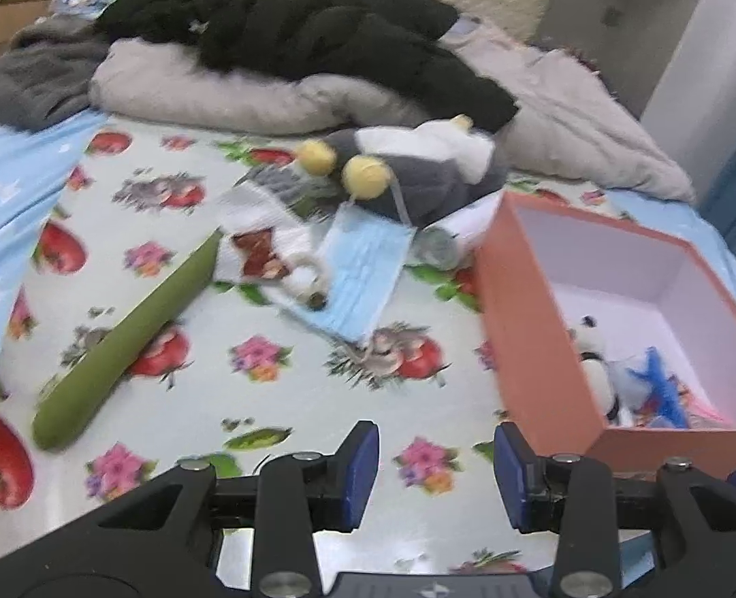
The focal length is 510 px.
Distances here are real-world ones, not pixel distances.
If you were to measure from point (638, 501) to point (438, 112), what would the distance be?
31.41 inches

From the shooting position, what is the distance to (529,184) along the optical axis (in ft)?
2.97

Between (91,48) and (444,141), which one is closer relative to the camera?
(444,141)

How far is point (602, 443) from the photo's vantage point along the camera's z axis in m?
0.33

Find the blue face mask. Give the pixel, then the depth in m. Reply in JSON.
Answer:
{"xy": [364, 273], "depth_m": 0.579}

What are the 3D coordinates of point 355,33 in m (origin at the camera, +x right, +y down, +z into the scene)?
(-0.034, -0.454, 0.791)

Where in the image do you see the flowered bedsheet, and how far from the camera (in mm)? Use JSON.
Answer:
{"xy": [303, 392], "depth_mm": 449}

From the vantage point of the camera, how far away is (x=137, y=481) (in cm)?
34.3

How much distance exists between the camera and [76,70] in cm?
78.6

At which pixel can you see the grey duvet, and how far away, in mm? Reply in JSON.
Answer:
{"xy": [276, 100], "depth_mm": 787}

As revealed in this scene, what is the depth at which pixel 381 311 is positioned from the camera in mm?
554

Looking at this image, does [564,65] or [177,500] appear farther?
[564,65]

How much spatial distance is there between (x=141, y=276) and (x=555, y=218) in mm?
489

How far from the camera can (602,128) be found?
1.11 m

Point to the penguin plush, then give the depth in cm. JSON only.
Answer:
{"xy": [419, 175], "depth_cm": 60.8}

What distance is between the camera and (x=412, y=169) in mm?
603

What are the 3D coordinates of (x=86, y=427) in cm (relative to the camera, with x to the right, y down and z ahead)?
(-23.4, 10.1, 36.2)

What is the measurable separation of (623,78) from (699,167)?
646 millimetres

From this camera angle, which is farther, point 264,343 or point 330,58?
point 330,58

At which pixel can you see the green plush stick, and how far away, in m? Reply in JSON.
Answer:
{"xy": [126, 345], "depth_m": 0.411}

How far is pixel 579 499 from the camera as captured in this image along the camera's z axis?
0.08 m

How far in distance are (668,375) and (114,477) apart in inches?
23.63
